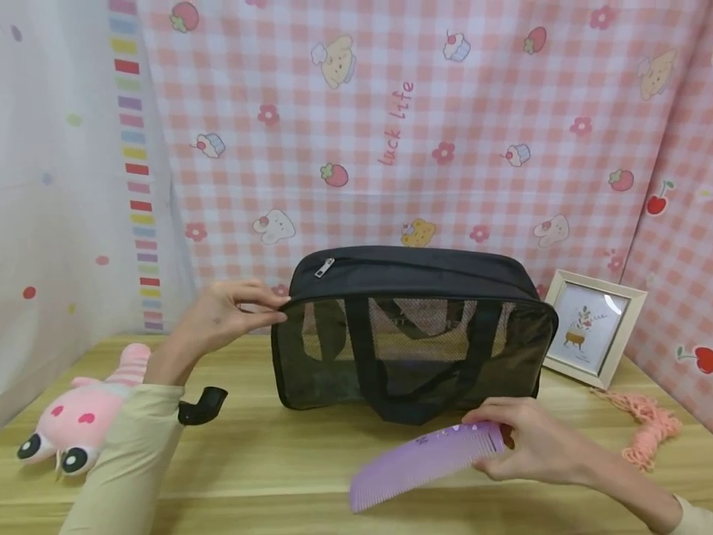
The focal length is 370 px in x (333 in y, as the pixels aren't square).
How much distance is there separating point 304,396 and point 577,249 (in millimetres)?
575

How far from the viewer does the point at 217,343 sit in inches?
15.89

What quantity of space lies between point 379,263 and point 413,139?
260mm

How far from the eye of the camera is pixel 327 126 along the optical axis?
0.596 metres

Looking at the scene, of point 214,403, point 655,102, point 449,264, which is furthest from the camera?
point 655,102

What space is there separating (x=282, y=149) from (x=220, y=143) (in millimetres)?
97

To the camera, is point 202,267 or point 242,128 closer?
point 242,128

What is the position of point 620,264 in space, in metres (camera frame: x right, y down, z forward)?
(0.522, -0.006, 0.694)

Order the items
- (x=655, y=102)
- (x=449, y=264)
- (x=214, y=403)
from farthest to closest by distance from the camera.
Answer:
1. (x=655, y=102)
2. (x=449, y=264)
3. (x=214, y=403)

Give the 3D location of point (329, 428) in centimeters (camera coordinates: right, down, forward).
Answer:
(-3.9, 26.3, 55.0)

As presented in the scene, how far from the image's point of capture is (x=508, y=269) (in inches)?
19.22

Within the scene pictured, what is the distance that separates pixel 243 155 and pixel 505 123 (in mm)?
432

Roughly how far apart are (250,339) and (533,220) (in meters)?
0.597

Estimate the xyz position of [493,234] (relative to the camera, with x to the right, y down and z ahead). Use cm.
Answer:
(25.8, -6.9, 67.8)

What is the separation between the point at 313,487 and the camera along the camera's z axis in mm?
454

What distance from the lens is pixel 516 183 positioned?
25.14 inches

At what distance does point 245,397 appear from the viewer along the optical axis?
0.583 m

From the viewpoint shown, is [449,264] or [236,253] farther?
[236,253]

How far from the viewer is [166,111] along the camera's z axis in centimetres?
58.6

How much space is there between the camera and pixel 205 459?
49.9 cm

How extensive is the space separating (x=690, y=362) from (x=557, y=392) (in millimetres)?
207

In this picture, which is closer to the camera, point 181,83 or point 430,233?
point 181,83

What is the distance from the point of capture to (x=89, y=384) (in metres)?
0.548
